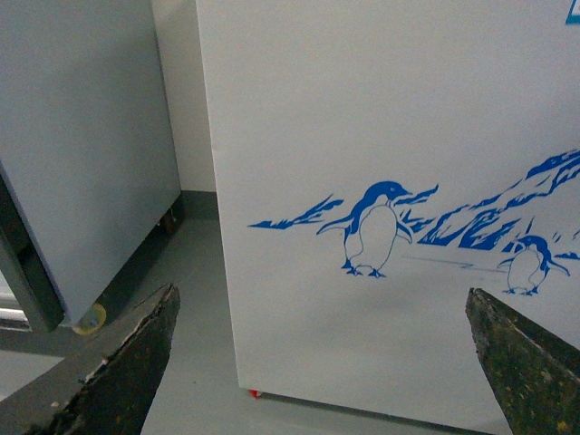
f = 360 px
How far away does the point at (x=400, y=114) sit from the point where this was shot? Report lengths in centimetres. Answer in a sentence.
The z-distance from the camera to the point at (x=400, y=114) is 33.0 centimetres.
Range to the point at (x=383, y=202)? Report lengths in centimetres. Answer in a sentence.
The point at (x=383, y=202) appears at a camera distance of 37.4 centimetres.
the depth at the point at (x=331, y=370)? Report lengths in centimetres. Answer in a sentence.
The point at (x=331, y=370) appears at a camera distance of 52.0 centimetres.
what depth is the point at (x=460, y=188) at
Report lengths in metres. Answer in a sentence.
From the lens, the point at (x=460, y=188) is about 0.352 metres away.
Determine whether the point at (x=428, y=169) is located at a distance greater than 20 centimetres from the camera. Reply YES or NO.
YES
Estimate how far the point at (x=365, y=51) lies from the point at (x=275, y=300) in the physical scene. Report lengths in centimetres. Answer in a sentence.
The actual distance between the point at (x=275, y=300) and the point at (x=365, y=51) is close to 30.8 centimetres.
